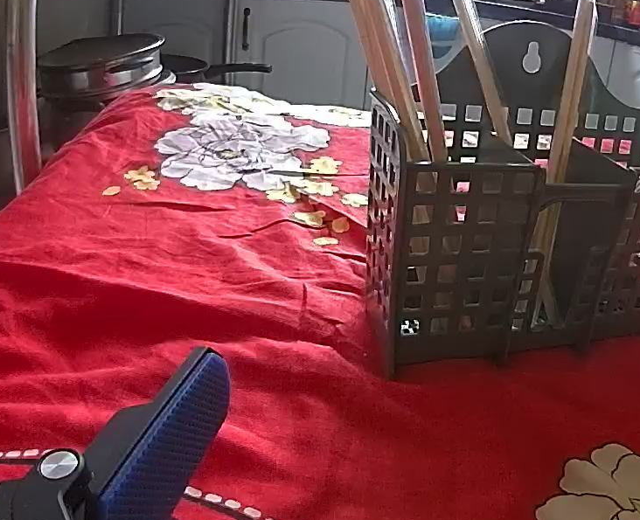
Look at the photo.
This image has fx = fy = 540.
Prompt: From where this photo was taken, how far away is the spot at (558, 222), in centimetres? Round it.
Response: 23 cm

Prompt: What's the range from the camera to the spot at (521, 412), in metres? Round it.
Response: 0.22 m

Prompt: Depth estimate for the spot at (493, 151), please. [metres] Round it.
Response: 0.25 m

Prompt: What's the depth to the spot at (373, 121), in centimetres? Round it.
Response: 26 cm

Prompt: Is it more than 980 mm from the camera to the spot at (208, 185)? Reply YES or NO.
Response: NO

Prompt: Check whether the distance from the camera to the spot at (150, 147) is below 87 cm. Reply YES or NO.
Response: YES

